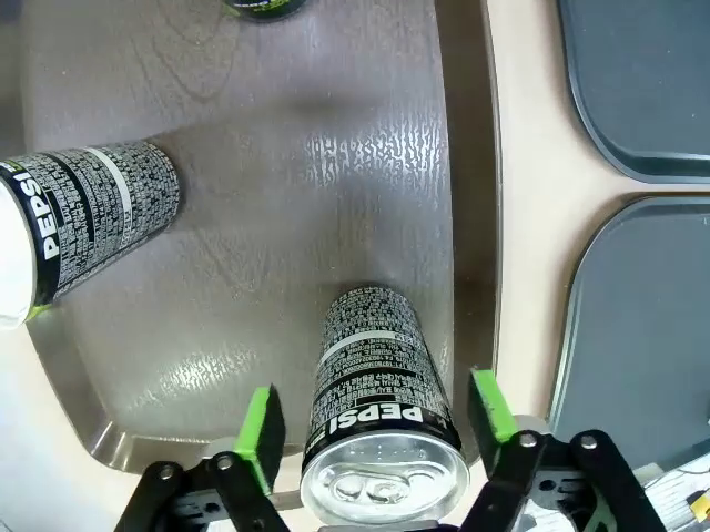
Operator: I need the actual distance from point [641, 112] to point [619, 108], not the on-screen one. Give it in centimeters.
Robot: 1.8 cm
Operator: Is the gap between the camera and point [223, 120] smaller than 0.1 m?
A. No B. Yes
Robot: A
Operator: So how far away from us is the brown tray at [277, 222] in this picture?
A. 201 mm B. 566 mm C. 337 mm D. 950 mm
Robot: A
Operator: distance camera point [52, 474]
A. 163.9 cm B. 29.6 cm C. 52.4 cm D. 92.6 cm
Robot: B
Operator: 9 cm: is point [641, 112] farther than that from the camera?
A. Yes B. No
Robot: A
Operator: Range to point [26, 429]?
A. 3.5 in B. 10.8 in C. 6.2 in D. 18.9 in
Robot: B
